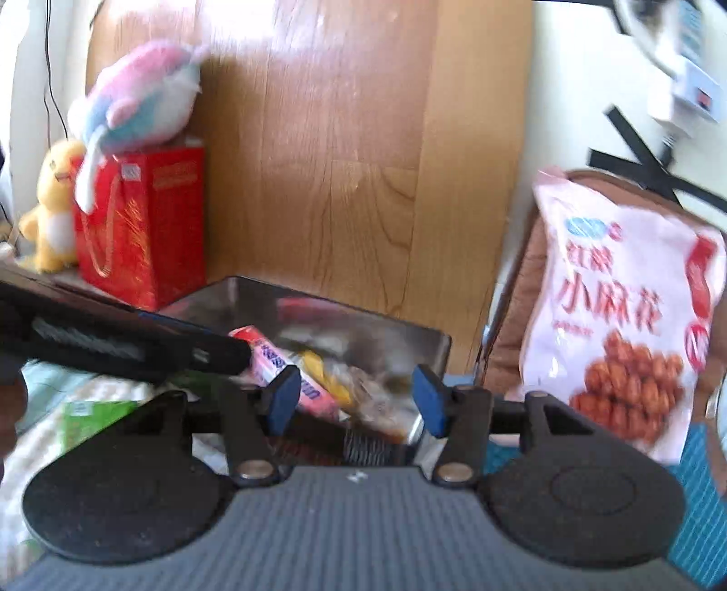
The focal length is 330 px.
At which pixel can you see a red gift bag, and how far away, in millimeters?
(141, 227), 316 millimeters

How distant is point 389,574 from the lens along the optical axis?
35 mm

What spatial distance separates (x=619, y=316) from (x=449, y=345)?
130mm

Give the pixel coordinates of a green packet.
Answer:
(91, 418)

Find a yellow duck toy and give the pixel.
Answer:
[50, 205]

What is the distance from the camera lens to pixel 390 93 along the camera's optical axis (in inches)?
10.48

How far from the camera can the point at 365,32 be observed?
250mm

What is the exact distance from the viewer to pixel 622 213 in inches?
7.75

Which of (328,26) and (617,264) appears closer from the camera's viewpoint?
(617,264)

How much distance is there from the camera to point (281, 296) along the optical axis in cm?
27.9

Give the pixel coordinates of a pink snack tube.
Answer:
[273, 359]

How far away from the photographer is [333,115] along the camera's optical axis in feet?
0.969

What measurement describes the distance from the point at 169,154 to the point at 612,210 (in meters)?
0.428

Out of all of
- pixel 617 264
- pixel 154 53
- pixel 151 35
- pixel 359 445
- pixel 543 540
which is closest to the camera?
pixel 543 540

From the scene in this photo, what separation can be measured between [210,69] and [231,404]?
413 mm

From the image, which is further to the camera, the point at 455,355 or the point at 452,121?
the point at 455,355

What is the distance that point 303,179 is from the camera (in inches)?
13.25

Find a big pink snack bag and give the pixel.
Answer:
(627,309)

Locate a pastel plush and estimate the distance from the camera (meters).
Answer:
(136, 105), 0.251 meters

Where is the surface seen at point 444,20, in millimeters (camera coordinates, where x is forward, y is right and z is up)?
(221, 79, 242)

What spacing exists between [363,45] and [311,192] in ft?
0.525

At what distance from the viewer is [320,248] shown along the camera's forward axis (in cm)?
36.8

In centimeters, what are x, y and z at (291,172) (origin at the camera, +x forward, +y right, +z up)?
(33.8, -6.6, 12.7)
